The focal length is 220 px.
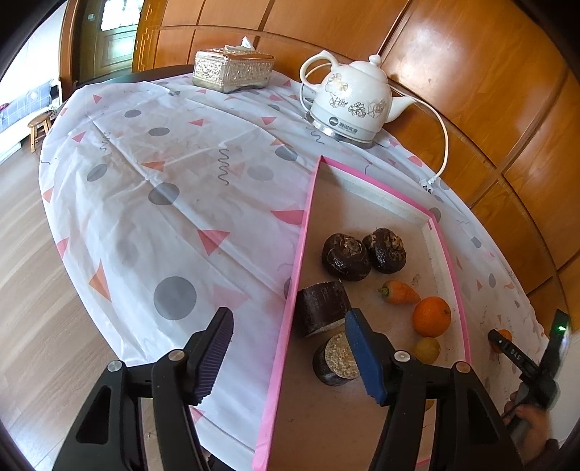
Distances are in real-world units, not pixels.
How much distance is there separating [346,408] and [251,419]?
0.064 m

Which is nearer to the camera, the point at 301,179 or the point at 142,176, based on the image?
the point at 142,176

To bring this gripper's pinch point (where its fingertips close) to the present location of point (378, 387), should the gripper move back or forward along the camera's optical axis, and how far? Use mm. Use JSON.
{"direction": "back", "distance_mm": 65}

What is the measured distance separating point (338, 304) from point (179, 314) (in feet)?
0.328

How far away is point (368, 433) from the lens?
112mm

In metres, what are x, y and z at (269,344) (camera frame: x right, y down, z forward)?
(-0.012, 0.060, 0.136)

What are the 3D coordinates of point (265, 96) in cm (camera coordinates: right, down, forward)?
(-5.1, -35.1, 40.9)

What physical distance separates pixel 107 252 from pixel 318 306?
16.3 cm

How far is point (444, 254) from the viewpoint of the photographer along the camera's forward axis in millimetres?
226

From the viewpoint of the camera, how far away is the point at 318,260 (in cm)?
18.6

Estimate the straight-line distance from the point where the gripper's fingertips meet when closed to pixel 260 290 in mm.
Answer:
32

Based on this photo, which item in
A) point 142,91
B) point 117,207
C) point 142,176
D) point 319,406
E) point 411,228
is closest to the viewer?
point 319,406

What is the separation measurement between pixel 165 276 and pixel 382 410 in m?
0.188

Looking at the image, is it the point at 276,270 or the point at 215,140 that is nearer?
the point at 276,270

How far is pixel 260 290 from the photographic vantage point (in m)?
0.155

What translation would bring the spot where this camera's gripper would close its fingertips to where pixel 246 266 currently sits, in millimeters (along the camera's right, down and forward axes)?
(-31, -24, 32)

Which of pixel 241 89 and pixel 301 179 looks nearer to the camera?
pixel 301 179

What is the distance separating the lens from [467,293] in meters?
0.253

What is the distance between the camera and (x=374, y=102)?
0.305m

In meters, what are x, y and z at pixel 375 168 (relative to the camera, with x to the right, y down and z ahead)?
(0.134, -0.130, 0.309)

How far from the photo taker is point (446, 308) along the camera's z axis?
15.6 centimetres

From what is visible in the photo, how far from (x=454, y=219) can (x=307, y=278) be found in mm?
329

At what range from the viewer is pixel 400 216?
0.907 ft

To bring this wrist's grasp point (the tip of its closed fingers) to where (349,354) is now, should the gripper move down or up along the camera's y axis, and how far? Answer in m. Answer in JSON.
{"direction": "down", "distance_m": 0.027}

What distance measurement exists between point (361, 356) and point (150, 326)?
0.413ft

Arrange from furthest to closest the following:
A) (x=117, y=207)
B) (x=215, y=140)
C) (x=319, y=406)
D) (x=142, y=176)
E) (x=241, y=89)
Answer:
(x=241, y=89)
(x=215, y=140)
(x=142, y=176)
(x=117, y=207)
(x=319, y=406)

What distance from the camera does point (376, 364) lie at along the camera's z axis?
7.1 cm
